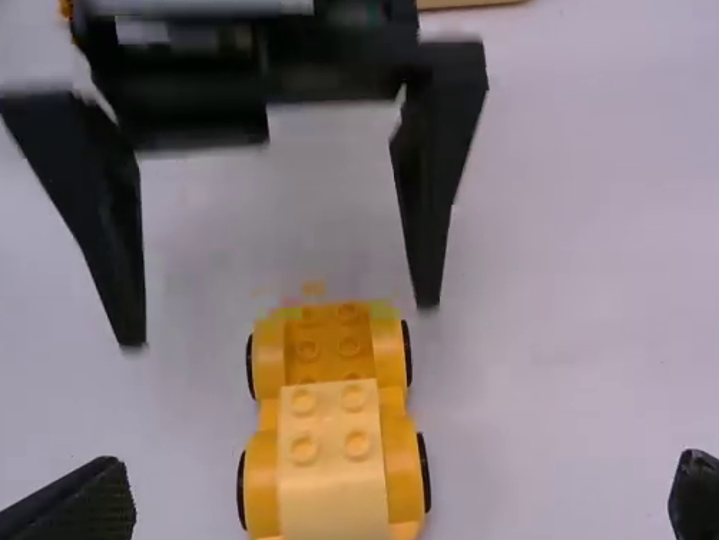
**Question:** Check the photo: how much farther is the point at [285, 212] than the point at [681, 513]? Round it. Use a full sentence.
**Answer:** From the viewpoint, the point at [285, 212] is farther than the point at [681, 513] by approximately 21 cm.

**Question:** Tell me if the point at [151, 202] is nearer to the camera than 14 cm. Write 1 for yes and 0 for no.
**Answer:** 0

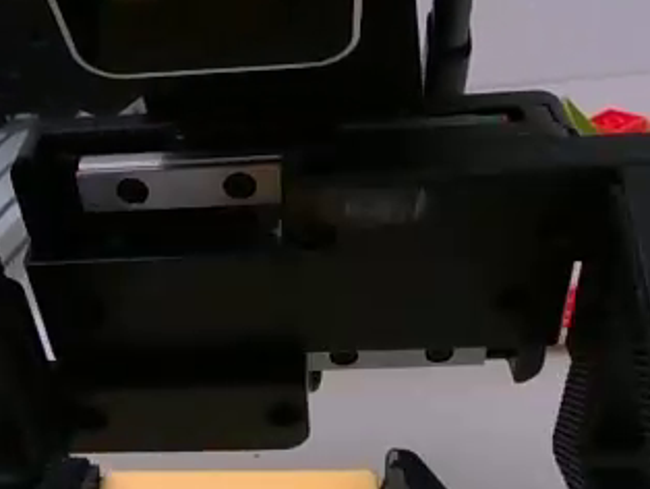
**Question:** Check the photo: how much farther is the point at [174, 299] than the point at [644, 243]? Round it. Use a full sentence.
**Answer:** From the viewpoint, the point at [174, 299] is farther than the point at [644, 243] by approximately 3 cm.

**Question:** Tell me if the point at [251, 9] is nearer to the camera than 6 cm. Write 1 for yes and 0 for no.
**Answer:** 0

